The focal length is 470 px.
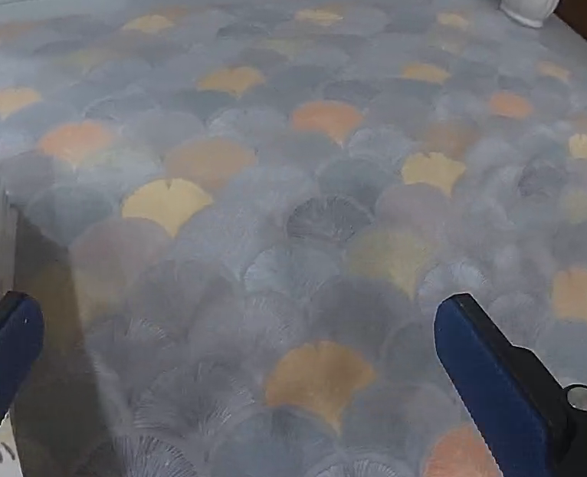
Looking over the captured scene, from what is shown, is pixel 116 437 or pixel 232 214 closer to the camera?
pixel 116 437

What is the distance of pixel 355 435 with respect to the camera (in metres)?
0.218

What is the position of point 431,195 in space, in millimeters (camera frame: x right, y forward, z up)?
(98, 326, 28)

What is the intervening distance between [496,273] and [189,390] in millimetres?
200

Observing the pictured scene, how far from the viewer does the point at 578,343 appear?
261 mm

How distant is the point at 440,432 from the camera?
0.222 metres

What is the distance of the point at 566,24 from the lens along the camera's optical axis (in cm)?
63.3

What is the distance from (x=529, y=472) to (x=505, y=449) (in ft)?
0.034

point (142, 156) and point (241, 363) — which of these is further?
point (142, 156)

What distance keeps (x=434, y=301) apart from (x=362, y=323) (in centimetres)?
4.9

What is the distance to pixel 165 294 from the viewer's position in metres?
0.251

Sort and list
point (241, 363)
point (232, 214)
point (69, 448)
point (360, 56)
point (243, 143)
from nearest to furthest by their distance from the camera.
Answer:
point (69, 448) → point (241, 363) → point (232, 214) → point (243, 143) → point (360, 56)

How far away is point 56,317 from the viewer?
22.9 cm

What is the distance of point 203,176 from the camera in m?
0.309

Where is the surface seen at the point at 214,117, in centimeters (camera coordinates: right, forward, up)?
(-6.0, 34.8, 9.2)

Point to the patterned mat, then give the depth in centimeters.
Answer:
(316, 185), 31.8 centimeters

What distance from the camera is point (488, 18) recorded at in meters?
0.576

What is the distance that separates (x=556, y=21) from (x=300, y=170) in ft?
2.003
